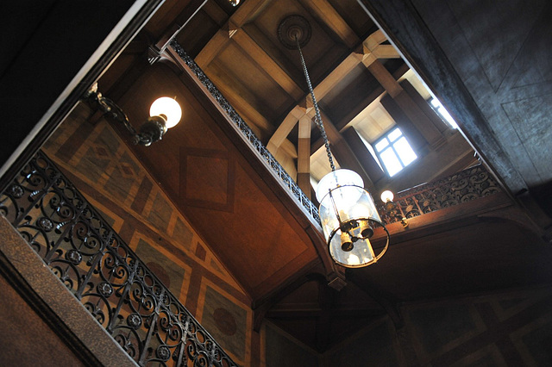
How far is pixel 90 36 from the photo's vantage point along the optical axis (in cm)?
199

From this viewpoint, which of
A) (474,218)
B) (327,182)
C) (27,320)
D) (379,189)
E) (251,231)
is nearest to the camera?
(27,320)

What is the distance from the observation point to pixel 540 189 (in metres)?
5.02

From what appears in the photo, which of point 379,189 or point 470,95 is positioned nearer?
point 470,95

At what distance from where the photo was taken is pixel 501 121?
4203mm

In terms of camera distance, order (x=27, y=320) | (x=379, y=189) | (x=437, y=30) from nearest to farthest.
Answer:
(x=27, y=320) → (x=437, y=30) → (x=379, y=189)

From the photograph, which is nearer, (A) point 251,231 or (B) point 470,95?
(B) point 470,95

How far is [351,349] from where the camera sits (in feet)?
23.3

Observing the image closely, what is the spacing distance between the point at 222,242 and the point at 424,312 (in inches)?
144

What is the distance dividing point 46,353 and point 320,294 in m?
4.74

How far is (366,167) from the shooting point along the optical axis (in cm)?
971

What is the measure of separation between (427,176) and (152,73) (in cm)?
583

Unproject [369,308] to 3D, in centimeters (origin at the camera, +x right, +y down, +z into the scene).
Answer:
(164, 220, 696)

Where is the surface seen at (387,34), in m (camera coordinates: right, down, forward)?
(0.94, -1.26, 3.35)

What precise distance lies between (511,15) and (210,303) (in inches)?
211

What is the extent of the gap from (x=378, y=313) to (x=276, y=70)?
624 centimetres

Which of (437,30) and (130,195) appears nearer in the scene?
(437,30)

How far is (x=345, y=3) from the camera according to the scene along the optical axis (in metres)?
9.50

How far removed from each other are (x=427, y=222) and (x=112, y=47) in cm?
492

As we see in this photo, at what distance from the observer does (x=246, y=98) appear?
10312 mm

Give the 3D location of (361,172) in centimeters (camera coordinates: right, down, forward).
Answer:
(207, -26, 957)

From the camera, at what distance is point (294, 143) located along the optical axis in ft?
35.7

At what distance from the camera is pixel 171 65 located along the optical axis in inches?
263
